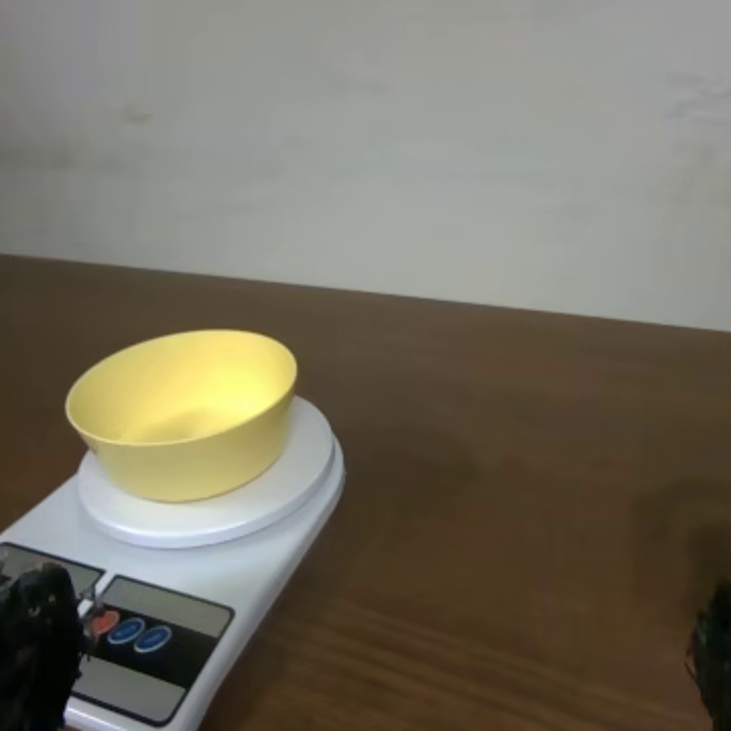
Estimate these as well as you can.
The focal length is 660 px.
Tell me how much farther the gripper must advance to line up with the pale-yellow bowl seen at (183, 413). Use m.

Approx. 0.281 m.

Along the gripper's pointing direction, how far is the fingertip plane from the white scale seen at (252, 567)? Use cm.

Approx. 17.4 cm.

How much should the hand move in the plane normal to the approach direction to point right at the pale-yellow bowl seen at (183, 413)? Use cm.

13.2 cm left, 12.3 cm down.

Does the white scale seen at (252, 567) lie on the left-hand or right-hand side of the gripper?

Left.

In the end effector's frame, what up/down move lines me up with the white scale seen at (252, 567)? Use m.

0.148 m down.

